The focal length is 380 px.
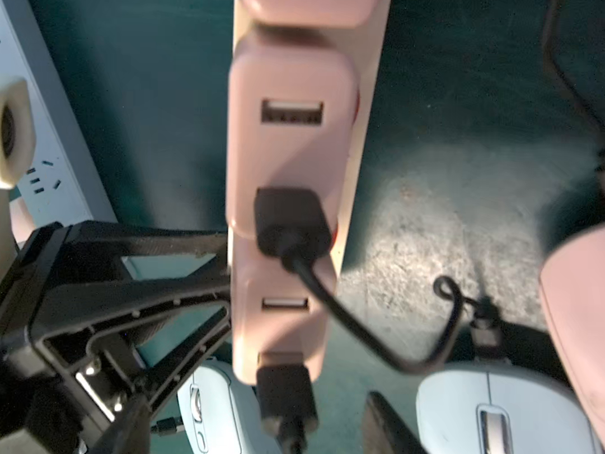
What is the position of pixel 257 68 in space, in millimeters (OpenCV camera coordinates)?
(-10, -31, 78)

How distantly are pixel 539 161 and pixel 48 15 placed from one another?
0.871 feet

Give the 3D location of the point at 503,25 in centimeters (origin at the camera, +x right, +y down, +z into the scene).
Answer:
(6.0, -5.8, 12.4)

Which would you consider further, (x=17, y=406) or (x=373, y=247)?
(x=373, y=247)

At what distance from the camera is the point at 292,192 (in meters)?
0.090

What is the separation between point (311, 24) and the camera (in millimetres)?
80

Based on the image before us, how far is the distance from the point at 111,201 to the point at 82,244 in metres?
0.097

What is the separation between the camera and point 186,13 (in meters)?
0.168

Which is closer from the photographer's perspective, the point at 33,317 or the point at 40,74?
the point at 33,317

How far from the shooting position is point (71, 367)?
0.123m

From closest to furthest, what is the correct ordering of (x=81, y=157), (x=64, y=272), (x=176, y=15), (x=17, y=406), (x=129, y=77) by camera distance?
(x=17, y=406) < (x=64, y=272) < (x=176, y=15) < (x=129, y=77) < (x=81, y=157)

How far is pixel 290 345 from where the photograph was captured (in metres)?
0.110

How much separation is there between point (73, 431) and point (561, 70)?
7.84 inches

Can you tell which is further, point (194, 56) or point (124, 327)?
point (194, 56)

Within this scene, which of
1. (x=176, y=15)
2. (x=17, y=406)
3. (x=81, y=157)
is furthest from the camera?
(x=81, y=157)

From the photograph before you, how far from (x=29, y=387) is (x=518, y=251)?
7.05 inches

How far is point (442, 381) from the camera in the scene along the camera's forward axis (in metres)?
0.153

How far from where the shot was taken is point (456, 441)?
15.3cm

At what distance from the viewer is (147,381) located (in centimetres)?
14.8

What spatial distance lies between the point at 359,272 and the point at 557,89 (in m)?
0.094

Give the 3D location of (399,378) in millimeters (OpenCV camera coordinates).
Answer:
(44, 67, 192)

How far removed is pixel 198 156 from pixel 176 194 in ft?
0.103

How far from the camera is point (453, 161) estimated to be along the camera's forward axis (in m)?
0.145
